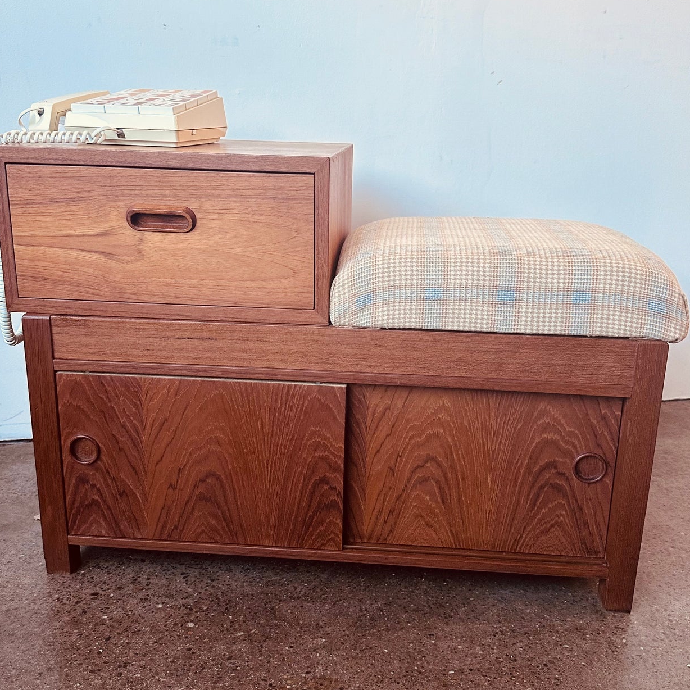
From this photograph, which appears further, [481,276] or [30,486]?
[30,486]

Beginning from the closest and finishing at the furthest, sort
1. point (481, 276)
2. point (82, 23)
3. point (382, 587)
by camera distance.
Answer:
point (481, 276) < point (382, 587) < point (82, 23)

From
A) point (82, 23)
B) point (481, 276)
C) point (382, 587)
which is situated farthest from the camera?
point (82, 23)

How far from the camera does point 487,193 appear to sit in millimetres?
1607

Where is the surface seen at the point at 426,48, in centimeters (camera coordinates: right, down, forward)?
(17, -60, 149)

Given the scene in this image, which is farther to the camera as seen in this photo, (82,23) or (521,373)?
(82,23)

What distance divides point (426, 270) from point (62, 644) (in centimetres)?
71

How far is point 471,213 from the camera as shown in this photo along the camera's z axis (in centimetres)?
162

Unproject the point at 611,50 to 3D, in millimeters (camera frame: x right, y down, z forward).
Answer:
(562, -623, 1553)

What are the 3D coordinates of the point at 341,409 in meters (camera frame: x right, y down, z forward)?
(0.00, 0.09, 1.06)

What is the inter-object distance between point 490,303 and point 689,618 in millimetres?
568

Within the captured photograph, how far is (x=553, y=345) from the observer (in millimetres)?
1007

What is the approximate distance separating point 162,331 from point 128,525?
0.32m

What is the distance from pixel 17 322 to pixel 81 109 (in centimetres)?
76

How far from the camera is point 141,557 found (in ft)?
4.04

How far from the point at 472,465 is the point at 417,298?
0.26 metres

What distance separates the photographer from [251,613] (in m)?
1.10

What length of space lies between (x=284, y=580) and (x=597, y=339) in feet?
1.98

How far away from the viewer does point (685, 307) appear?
3.26 ft

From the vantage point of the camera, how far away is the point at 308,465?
1.09m

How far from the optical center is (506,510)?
43.1 inches

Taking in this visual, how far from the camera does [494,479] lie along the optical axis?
1.08 metres
